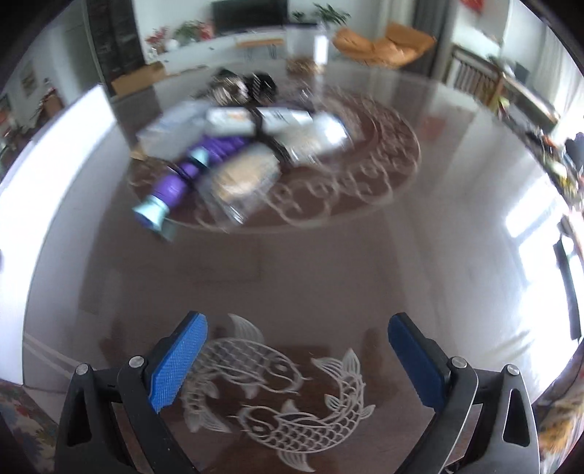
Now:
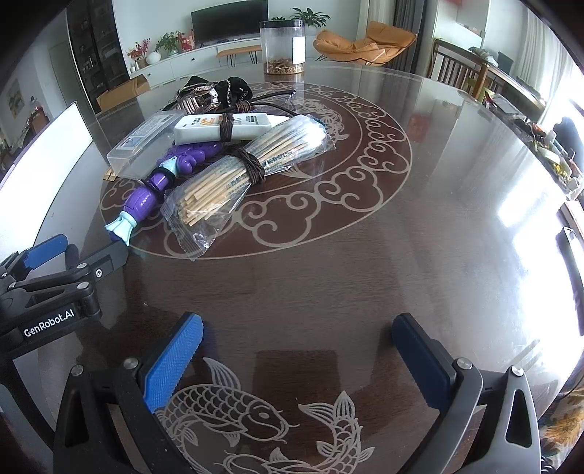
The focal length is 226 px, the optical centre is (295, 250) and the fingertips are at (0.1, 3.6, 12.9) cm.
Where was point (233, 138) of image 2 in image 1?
[263, 131]
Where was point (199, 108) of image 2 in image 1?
[231, 100]
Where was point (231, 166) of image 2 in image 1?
[263, 152]
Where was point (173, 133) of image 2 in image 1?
[203, 121]
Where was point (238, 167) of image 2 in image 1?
[270, 154]
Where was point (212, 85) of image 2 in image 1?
[241, 79]
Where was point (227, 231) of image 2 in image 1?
[257, 209]
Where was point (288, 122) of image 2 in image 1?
[312, 120]
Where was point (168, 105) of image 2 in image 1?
[198, 94]
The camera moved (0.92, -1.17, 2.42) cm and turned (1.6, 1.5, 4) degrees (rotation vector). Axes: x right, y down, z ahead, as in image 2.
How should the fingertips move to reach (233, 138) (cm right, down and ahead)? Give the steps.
Same point in image 1: (263, 131)
Lens distortion: too large to triangulate
Depth ≈ 16.7 cm
Right of the camera ≈ -5.2 cm
Down from the camera ≈ -9.4 cm
From the fingertips = (right, down, depth) - fingertips = (-5.2, -9.4, 16.7) - (0.1, 3.6, 12.9) = (-5.3, -13.0, 3.8) cm
Between the fingers? no
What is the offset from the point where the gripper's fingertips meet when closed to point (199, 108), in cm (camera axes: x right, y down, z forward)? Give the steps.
Same point in image 1: (231, 100)
Lens distortion: too large to triangulate
Depth ≈ 19.0 cm
Right of the camera ≈ -10.2 cm
Down from the camera ≈ -15.2 cm
From the fingertips = (right, down, depth) - fingertips = (-10.2, -15.2, 19.0) - (0.1, 3.6, 12.9) = (-10.3, -18.8, 6.1) cm
Between the fingers? no
